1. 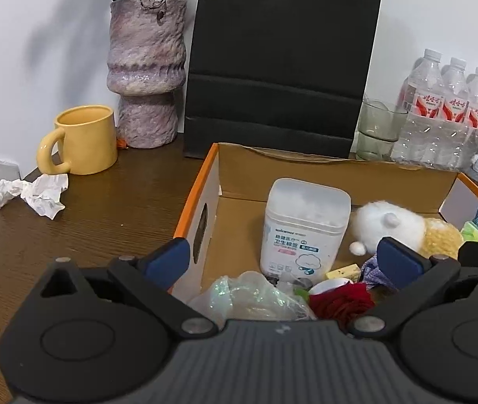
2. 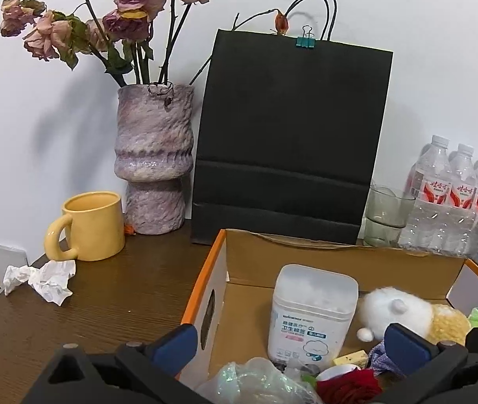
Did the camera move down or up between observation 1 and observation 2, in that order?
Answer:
up
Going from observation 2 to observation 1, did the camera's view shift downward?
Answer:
yes
